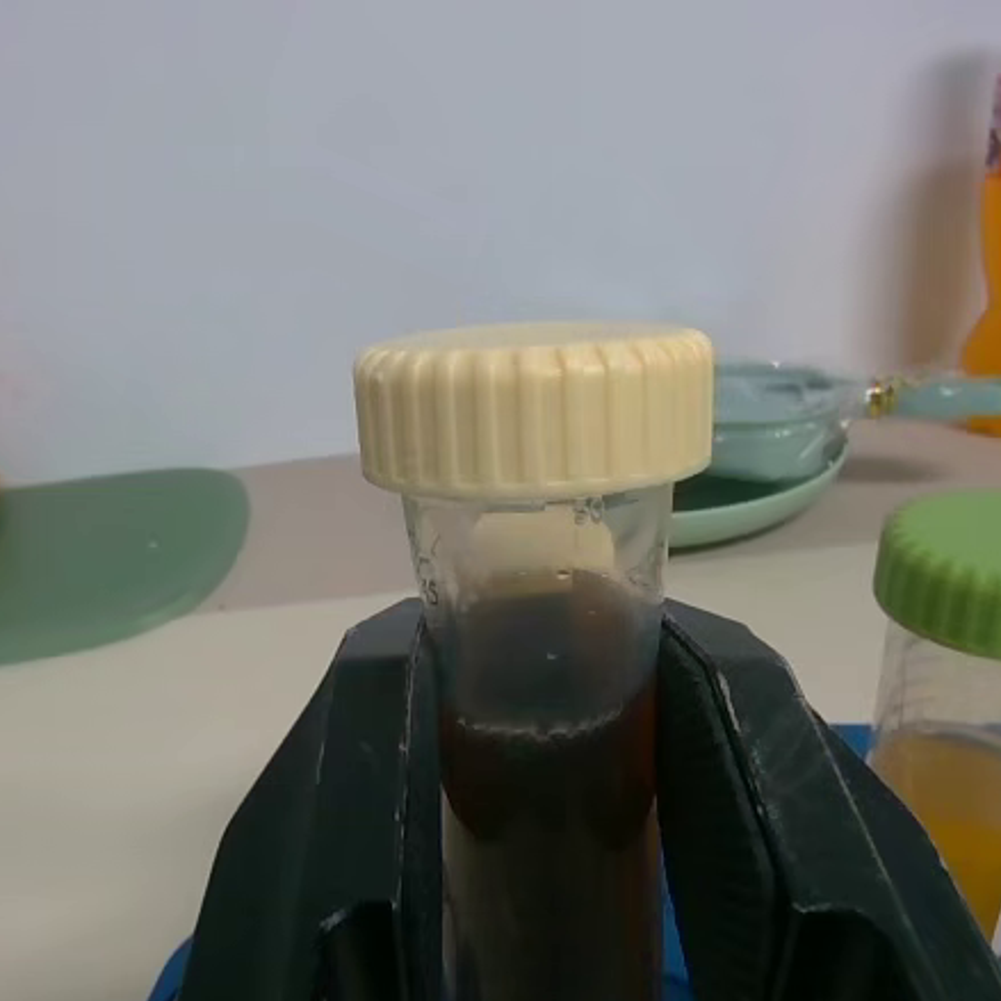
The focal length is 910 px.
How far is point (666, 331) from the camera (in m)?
0.08
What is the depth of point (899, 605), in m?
0.13
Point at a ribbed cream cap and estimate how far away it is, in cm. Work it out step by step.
Location: (534, 411)
Edges: (359, 411), (710, 411)
Size in pixels = 710 − 359 = 351 px
Physical size ≈ 3.0 cm
Depth = focal length × physical size ÷ size in pixels = 910 × 3.0 ÷ 351 = 7.8 cm
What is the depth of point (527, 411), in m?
0.07
